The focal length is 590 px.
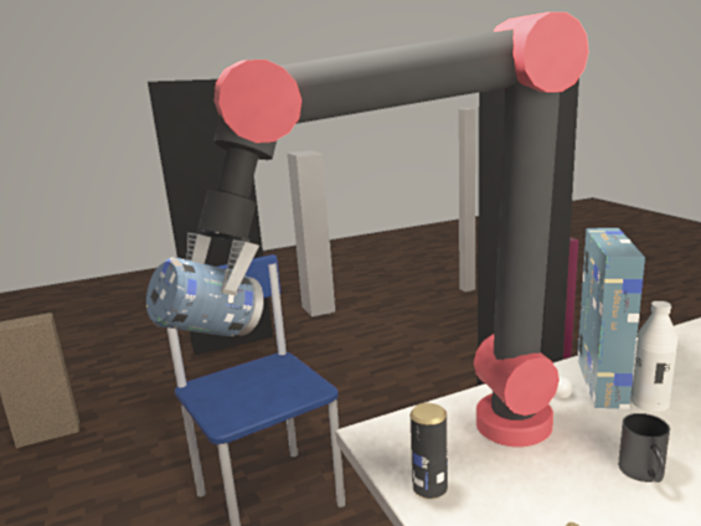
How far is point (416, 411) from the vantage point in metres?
0.834

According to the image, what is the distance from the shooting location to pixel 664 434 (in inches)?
32.24

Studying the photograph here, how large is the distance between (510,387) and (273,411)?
1156mm

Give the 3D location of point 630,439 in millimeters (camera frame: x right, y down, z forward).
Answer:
(413, 261, 835)

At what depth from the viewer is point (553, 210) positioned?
210.5cm

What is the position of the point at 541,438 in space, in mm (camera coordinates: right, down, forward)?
(315, 289, 947)

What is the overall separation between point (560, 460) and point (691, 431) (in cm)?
24.9

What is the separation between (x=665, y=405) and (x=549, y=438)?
0.237 meters

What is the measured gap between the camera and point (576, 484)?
0.849 m

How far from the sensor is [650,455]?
0.823 m

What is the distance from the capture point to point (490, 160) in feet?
7.834

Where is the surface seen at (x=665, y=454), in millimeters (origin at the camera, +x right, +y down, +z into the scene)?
(465, 283, 831)

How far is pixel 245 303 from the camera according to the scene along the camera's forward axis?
79.1 cm

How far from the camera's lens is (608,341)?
99.1 cm

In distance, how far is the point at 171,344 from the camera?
207.4cm
